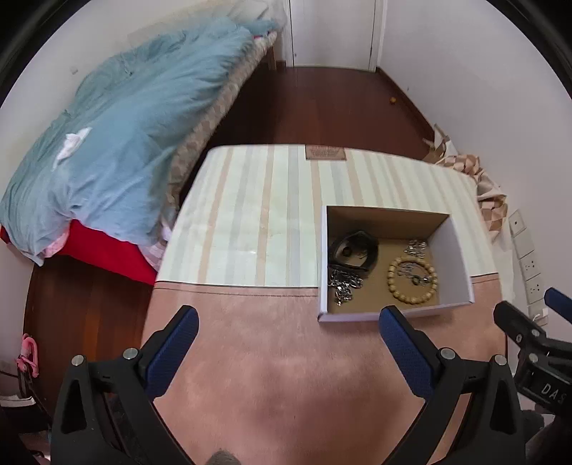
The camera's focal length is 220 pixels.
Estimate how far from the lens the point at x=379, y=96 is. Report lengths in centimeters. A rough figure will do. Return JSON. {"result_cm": 135}
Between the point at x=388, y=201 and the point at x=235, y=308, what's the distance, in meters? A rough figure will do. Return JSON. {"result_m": 0.28}
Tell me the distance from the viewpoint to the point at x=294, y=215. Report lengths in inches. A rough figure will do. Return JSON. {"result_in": 13}
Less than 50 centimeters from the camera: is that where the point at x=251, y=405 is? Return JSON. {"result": true}
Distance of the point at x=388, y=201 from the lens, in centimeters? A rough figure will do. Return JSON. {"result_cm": 32}
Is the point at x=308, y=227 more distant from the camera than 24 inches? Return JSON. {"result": false}
